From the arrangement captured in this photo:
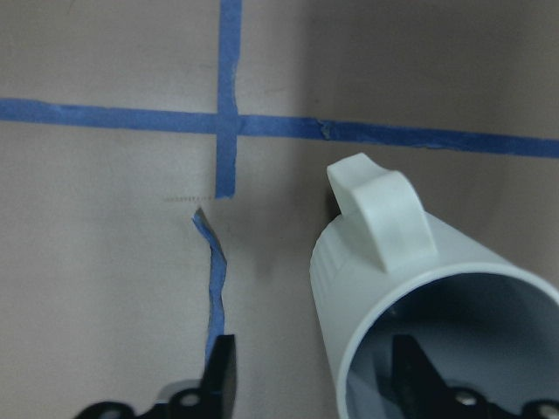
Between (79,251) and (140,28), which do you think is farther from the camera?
(79,251)

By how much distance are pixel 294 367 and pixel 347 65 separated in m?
0.17

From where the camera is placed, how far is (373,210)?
122 millimetres

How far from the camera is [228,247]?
0.21 metres

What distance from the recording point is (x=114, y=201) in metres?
0.20

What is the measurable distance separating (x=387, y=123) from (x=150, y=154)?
11.7 cm

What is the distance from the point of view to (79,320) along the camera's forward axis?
21.9cm

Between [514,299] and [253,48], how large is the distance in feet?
0.50

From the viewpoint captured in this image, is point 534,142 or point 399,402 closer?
point 399,402

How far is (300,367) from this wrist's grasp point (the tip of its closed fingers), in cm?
8.3

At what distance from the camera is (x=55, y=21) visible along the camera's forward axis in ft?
0.59

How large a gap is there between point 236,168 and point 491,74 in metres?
0.13

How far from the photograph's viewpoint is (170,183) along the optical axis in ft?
0.66

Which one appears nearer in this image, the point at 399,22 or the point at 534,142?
the point at 399,22

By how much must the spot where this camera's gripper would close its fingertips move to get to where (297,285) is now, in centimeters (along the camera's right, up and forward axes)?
(-0.4, 1.7, 6.2)

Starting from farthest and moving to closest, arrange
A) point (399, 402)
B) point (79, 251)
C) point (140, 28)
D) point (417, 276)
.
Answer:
point (79, 251), point (140, 28), point (399, 402), point (417, 276)

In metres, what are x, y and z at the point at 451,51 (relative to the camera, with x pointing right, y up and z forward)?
(0.081, 0.076, 0.194)

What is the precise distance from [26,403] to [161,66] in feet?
0.67

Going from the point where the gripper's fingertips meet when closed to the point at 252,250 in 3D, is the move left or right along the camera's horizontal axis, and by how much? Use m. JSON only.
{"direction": "left", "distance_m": 0.028}

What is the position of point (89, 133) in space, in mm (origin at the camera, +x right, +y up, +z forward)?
(-92, 37, 193)

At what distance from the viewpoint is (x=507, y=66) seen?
198mm

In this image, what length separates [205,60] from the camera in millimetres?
188

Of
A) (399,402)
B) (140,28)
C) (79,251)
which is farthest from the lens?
(79,251)

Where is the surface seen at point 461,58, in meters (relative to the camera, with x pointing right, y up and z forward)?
(0.087, 0.074, 0.195)

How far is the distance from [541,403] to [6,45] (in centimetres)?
23.9

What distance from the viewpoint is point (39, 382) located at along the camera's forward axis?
22.7 centimetres

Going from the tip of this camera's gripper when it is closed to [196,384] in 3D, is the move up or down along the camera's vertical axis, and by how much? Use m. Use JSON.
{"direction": "down", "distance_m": 0.043}
